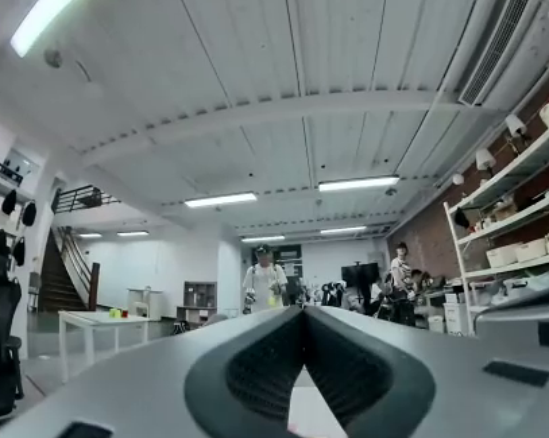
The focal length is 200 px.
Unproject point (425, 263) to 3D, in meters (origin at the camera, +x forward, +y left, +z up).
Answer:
(3.759, -3.313, -1.042)

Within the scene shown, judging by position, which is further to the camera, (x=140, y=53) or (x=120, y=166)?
(x=120, y=166)

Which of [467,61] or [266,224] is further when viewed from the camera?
[266,224]

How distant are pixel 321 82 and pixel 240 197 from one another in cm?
199.0

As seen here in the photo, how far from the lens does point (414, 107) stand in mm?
1643

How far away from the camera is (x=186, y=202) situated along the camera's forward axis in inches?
130.30

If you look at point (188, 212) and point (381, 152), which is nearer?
point (381, 152)

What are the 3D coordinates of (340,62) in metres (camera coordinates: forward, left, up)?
(1.498, -0.567, 1.433)

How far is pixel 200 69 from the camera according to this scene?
5.257ft

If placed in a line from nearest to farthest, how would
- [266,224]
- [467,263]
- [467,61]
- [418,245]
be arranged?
[467,61], [467,263], [418,245], [266,224]

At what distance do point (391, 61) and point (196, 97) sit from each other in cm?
198.5

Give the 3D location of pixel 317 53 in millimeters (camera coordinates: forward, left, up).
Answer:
(1436, -338, 1450)

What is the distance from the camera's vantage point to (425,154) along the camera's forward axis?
105.64 inches

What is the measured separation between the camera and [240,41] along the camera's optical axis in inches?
53.40

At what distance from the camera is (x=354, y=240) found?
5158 mm

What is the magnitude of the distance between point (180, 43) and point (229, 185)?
2.514m

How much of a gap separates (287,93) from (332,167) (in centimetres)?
161.0

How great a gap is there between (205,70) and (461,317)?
424.4 cm

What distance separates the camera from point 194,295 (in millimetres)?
4690

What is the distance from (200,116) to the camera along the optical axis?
6.904 ft

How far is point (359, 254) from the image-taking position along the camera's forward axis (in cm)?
503.3

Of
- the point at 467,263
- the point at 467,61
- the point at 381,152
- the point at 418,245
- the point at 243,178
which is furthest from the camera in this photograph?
the point at 418,245

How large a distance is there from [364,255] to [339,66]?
458.8cm
